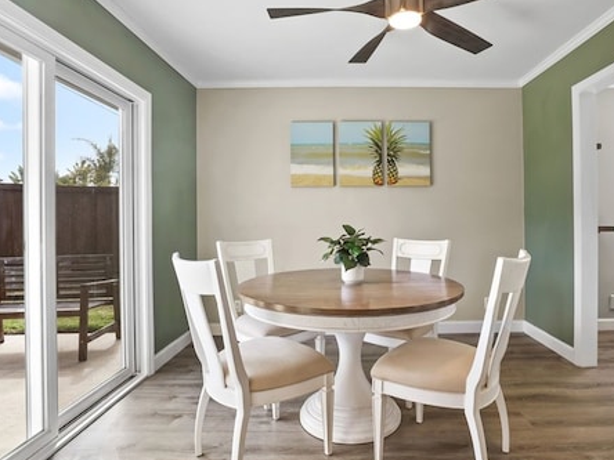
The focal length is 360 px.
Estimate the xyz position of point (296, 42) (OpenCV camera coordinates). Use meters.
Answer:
(-0.06, -1.41, 2.73)

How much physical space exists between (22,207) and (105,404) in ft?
4.11

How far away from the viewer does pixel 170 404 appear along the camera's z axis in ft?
7.80

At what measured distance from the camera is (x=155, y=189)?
2.92 meters

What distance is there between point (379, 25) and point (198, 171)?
213cm

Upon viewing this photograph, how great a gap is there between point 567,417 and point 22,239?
3003 mm

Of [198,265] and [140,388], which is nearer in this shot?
[198,265]

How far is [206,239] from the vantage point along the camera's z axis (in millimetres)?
3678

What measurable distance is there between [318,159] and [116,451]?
8.53 ft

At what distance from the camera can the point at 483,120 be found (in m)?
3.39

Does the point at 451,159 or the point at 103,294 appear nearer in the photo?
the point at 103,294

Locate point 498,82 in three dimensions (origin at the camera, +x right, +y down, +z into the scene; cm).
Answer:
(188, -144, 334)

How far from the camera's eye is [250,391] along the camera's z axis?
1548 millimetres

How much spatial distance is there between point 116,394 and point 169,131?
1.97 m

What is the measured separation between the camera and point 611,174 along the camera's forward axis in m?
3.29

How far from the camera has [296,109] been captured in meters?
3.55

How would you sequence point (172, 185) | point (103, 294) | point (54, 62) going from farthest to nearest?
point (172, 185)
point (103, 294)
point (54, 62)

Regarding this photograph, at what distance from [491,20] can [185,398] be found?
321 centimetres

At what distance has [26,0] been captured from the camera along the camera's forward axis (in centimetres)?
178

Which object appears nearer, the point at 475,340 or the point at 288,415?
the point at 288,415

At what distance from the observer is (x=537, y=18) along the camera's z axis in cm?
228

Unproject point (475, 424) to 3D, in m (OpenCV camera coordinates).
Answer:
(0.68, 0.78, 1.41)

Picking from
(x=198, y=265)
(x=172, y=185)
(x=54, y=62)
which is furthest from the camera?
(x=172, y=185)
